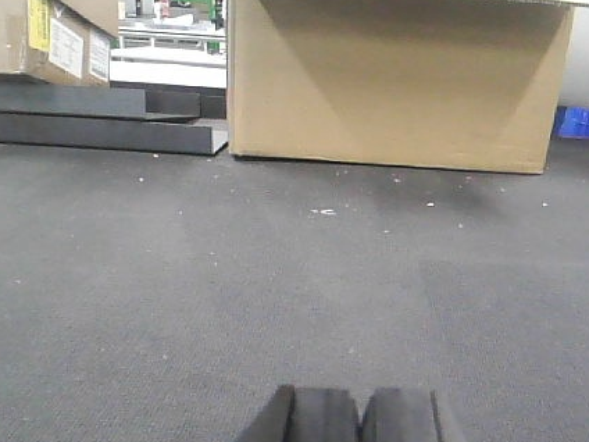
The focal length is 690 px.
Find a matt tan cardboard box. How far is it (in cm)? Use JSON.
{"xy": [435, 75], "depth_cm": 90.9}
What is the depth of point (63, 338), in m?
0.427
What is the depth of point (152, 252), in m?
0.579
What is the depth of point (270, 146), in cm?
91.6
